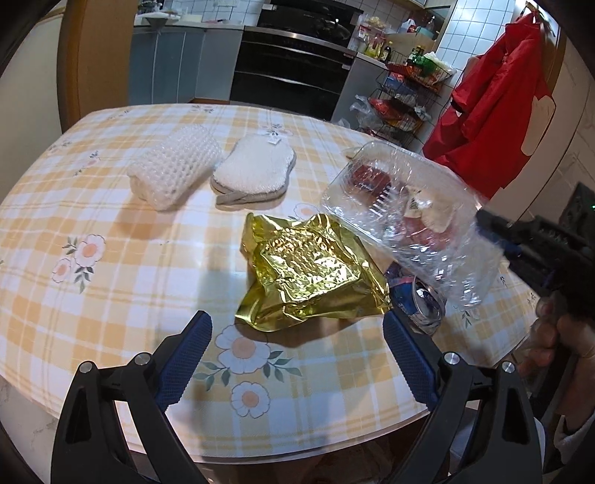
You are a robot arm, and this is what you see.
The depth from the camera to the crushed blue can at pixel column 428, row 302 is 18 centimeters.
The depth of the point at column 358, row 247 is 21 centimeters.
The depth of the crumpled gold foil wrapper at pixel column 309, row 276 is 18 centimeters.
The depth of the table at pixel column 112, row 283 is 14 centimeters.
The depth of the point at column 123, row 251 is 16 centimeters.
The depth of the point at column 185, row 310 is 15 centimeters.
